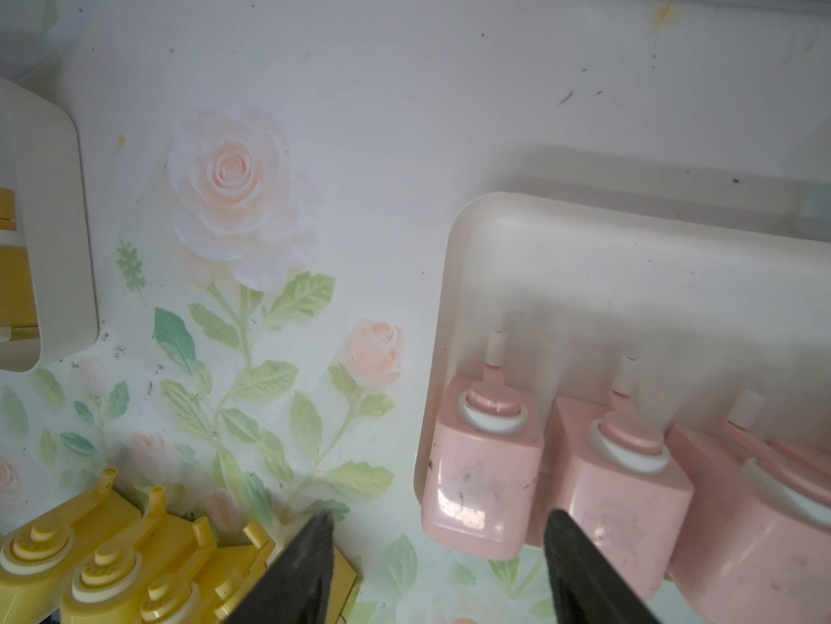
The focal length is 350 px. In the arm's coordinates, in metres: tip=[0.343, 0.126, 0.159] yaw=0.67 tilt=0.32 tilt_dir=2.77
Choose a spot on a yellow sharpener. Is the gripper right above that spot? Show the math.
Yellow sharpener: at (30, 562)
Spot straight below the gripper: (468, 403)
Gap right in the image ≈ -0.300 m
Gap up in the image ≈ -0.127 m
Image right, in the arm's axes = (cos(yaw), sin(yaw)) = (cos(0.67), sin(0.67)) = (0.784, 0.621)
Image up, in the arm's axes = (-sin(yaw), cos(yaw)) = (-0.621, 0.784)
Move = gap right · image right + gap up · image up = -0.300 · (0.784, 0.621) + (-0.127) · (-0.621, 0.784) = (-0.156, -0.286) m
New position = tip + move = (0.343, 0.126) + (-0.156, -0.286) = (0.187, -0.160) m
Distance to move = √((-0.156)² + (-0.286)²) = 0.326 m
Lined up (within 0.02 m)? 0.326 ≥ 0.02, so no
